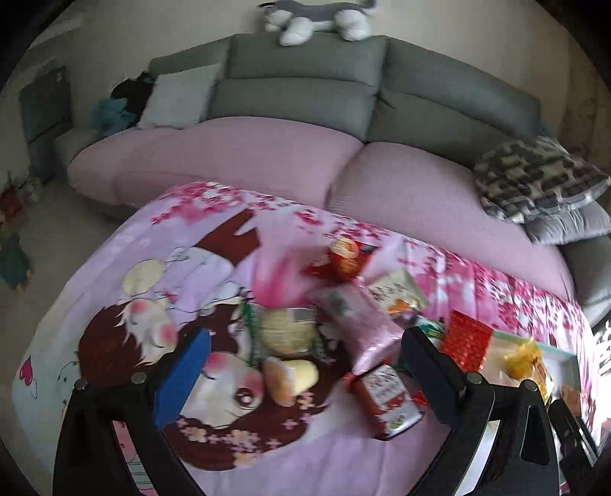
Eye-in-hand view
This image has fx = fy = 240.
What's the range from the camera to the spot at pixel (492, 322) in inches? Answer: 9.9 inches.
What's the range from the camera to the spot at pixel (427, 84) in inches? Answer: 25.2 inches.
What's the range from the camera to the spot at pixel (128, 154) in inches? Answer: 25.7 inches.
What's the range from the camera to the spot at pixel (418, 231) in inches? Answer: 15.2 inches.
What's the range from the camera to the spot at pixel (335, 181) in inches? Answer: 21.4 inches.
